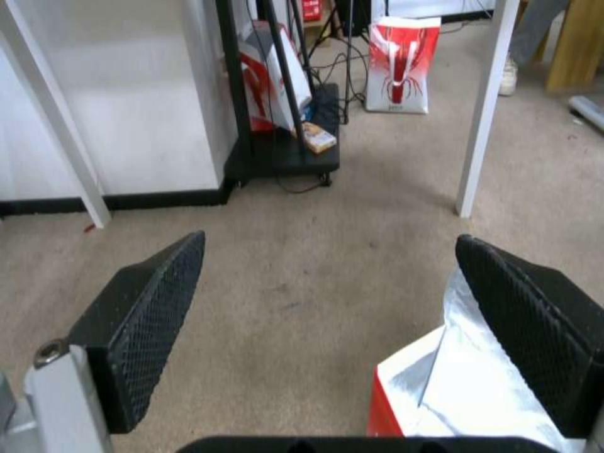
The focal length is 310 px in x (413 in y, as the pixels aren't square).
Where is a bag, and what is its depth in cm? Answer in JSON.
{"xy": [401, 43], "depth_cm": 129.8}
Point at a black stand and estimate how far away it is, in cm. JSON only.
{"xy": [261, 155], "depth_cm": 112.8}
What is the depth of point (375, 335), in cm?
67.7
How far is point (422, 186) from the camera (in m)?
1.037
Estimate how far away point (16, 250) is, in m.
1.025
